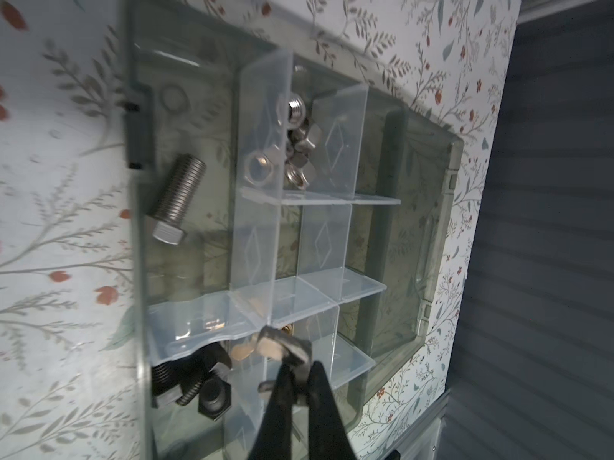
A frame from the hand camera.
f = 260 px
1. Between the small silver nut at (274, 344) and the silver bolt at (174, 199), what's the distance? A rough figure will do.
approx. 102mm
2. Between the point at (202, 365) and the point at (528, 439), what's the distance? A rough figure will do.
approx. 657mm
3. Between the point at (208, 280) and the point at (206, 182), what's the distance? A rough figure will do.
approx. 66mm
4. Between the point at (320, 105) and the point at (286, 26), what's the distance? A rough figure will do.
approx. 56mm
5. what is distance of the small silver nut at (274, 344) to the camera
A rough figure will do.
approx. 91mm
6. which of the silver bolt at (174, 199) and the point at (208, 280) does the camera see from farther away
the point at (208, 280)
